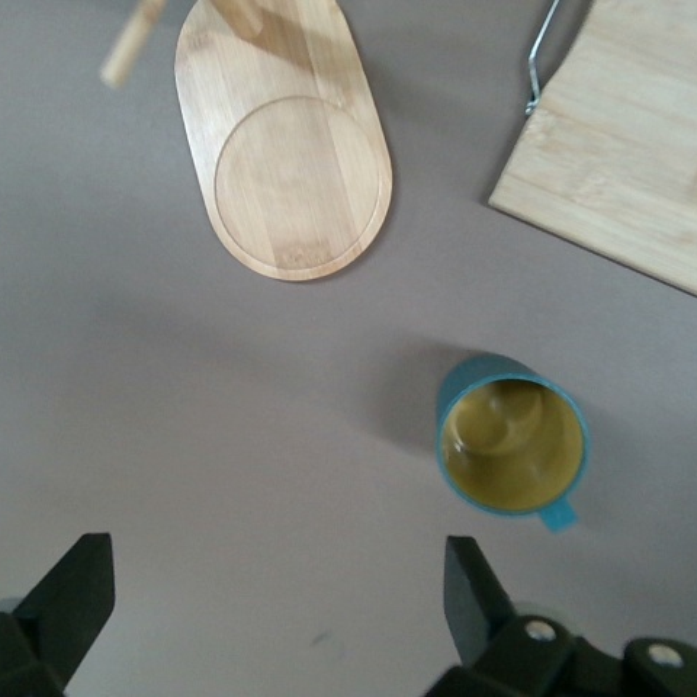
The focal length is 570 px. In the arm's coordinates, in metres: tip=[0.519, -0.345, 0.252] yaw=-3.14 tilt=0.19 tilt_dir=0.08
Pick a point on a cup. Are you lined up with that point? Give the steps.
Cup: pixel (514, 434)
Spot straight below the gripper: (366, 401)
Offset right in the picture ≈ 0.105 m
Offset up in the picture ≈ -0.020 m
Picture right, in the arm's axes = (cos(yaw), sin(yaw)) = (cos(-3.14), sin(-3.14)) = (-1.000, -0.002)
Picture up, in the arm's axes = (-sin(yaw), cos(yaw)) = (0.002, -1.000)
Move = offset right × picture right + offset up × picture up = 0.105 × (-1.000, -0.002) + (-0.020) × (0.002, -1.000) = (-0.105, 0.020) m
Target = tip + move = (0.519, -0.345) + (-0.105, 0.020) = (0.414, -0.325) m
Length of the move = √((-0.105)² + 0.020²) = 0.107 m
Lined up (within 0.02 m)? 0.107 ≥ 0.02, so no
